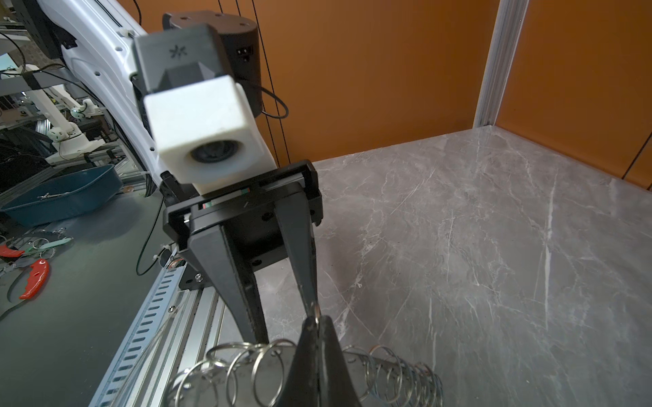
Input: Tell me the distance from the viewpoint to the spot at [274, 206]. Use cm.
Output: I'd estimate 14.2 cm.
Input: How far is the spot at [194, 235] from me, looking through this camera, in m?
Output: Its depth is about 0.131 m.
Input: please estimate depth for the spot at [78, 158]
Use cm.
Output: That's 97.1 cm.
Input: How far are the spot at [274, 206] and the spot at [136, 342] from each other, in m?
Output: 0.330 m
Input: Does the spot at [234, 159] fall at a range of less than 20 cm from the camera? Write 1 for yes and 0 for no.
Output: 1
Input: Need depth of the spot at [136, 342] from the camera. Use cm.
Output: Looks like 31.0 cm.
